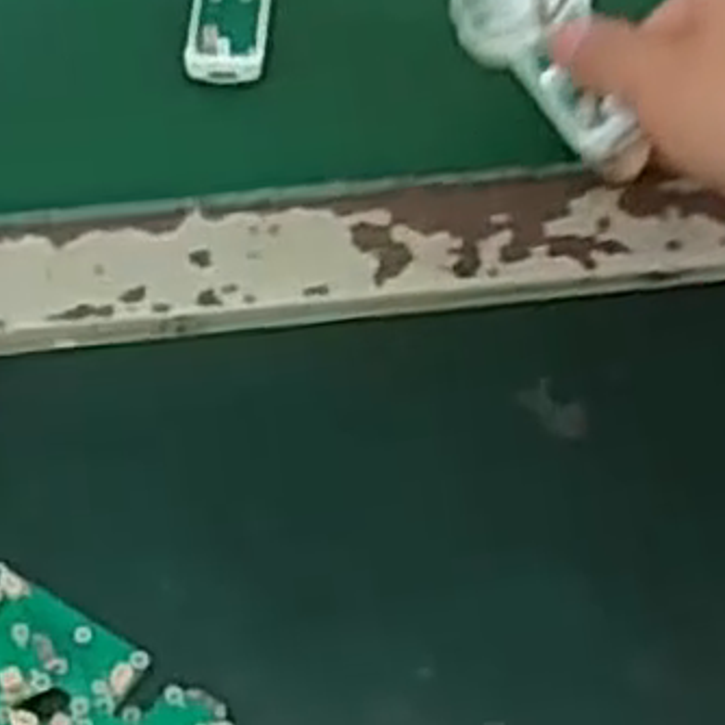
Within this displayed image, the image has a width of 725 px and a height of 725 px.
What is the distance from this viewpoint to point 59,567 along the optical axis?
38.2 cm

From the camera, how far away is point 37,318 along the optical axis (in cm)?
43.0

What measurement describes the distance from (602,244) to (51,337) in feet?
0.527

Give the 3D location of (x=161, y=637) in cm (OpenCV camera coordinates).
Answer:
(-4.9, 6.8, 37.6)

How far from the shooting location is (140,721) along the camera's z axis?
0.360m

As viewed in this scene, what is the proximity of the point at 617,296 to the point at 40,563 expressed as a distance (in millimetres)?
175

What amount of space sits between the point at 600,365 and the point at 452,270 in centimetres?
5.0

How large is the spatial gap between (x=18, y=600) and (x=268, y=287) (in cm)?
11.9

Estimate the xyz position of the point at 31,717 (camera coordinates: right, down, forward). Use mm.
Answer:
(-77, 82, 349)

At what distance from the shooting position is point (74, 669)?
36.7 centimetres

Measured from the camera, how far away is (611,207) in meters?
0.469

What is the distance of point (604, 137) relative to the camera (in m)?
0.434

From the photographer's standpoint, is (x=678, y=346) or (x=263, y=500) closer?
(x=263, y=500)

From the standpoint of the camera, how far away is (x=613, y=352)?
43.4cm

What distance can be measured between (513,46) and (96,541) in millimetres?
201

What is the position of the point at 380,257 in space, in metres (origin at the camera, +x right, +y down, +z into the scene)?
(0.005, -0.030, 0.452)

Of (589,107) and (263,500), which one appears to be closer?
(263,500)

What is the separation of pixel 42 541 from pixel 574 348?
0.508 feet

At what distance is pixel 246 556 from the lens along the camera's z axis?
0.390 m

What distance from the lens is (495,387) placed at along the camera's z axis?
427 millimetres
